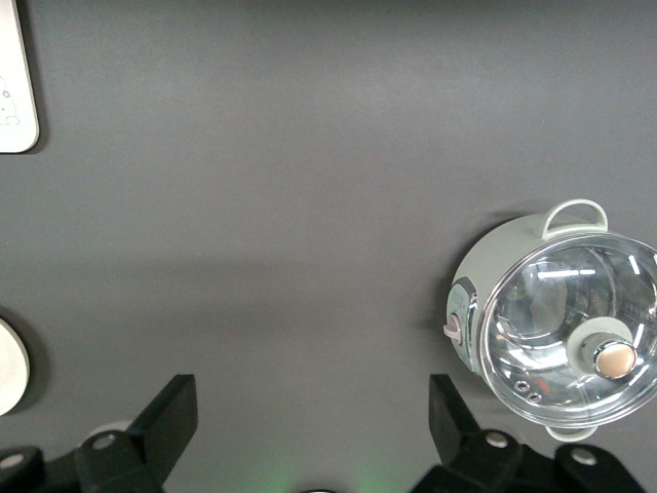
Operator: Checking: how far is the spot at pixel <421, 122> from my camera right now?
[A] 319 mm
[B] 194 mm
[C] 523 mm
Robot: C
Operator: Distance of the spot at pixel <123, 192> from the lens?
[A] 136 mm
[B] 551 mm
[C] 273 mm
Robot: B
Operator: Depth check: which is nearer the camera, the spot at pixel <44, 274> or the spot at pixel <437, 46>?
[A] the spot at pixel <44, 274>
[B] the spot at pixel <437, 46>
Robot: B
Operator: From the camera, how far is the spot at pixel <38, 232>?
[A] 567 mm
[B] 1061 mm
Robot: A
